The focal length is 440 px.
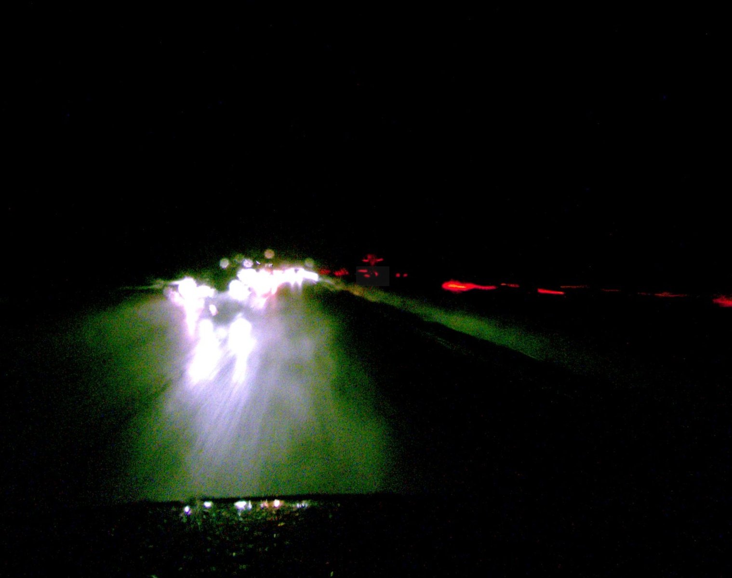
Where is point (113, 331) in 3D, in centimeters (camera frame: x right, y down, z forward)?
(-765, 132, 1244)

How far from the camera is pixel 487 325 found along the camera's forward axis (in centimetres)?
854

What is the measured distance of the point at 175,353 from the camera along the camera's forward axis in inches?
347

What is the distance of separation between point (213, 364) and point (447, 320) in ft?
15.9

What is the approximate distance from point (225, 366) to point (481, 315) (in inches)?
184

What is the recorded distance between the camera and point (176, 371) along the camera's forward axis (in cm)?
737

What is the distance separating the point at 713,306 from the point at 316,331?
15.3 m

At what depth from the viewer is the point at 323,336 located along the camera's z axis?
11102 millimetres

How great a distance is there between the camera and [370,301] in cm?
1892

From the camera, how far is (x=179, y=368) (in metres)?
7.52

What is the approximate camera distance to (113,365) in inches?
301

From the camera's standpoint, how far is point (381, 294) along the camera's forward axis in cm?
1668

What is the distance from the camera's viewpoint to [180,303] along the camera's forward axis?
75.6 ft

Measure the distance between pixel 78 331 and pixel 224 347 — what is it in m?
6.53

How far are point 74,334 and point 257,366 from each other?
7736 mm

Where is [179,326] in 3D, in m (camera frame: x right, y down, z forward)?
(-6.04, 1.23, 13.57)

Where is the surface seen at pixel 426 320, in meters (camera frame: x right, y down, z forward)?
(1.41, 0.74, 10.85)

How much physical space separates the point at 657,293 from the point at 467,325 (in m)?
16.1
